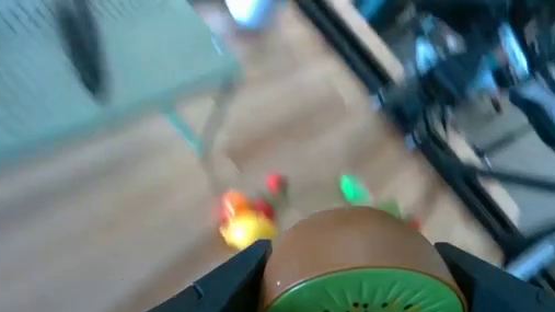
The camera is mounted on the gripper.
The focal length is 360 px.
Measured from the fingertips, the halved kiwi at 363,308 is 0.033 meters away.
